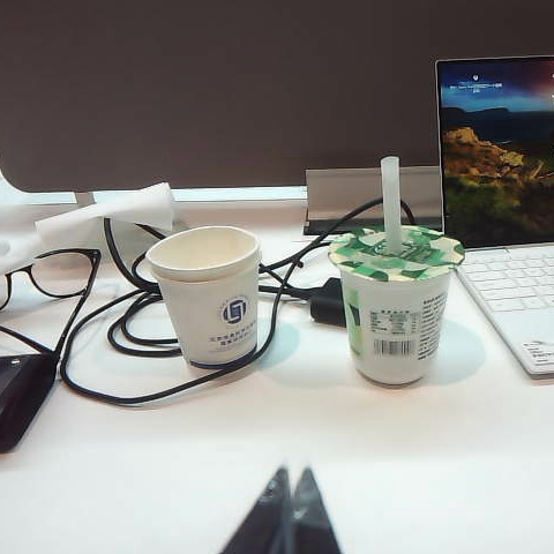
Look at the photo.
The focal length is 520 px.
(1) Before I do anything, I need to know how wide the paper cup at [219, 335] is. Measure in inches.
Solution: A gripper closing on the paper cup at [219, 335] needs an opening of about 2.6 inches.
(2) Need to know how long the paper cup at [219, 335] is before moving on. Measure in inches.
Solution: The estimate for the length of the paper cup at [219, 335] is 4.0 inches.
